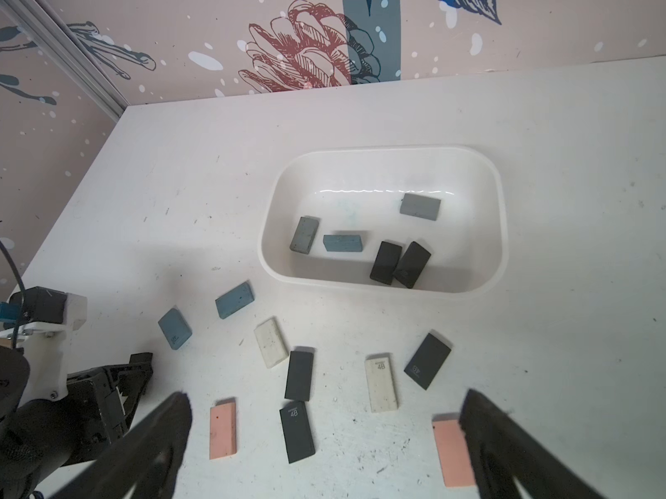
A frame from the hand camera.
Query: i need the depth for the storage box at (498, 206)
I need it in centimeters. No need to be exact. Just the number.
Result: 28
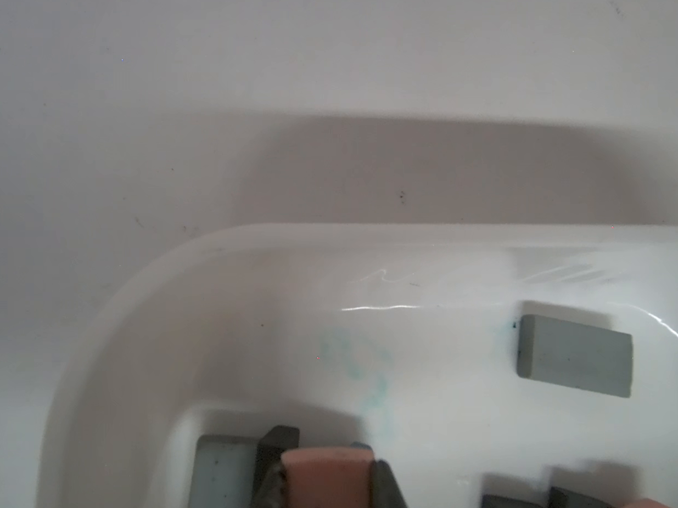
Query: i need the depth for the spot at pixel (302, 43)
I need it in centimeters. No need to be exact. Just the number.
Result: 17
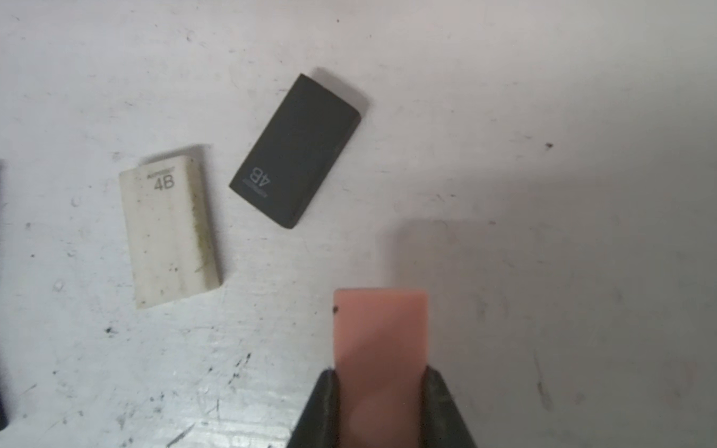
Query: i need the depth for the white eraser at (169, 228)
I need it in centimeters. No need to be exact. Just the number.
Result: 12
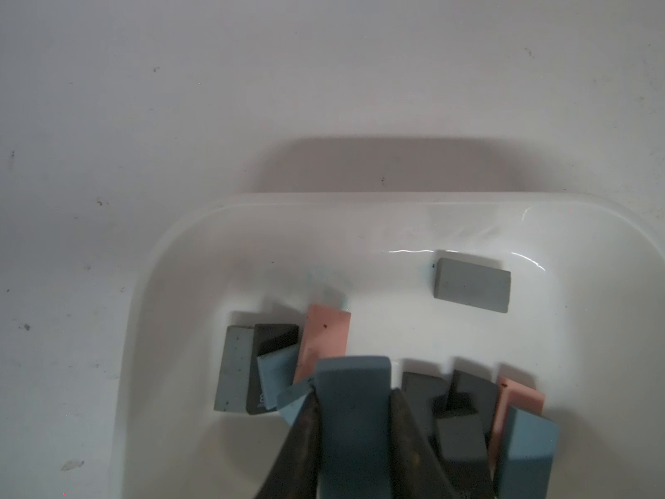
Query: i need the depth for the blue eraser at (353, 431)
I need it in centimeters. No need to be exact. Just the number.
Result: 8
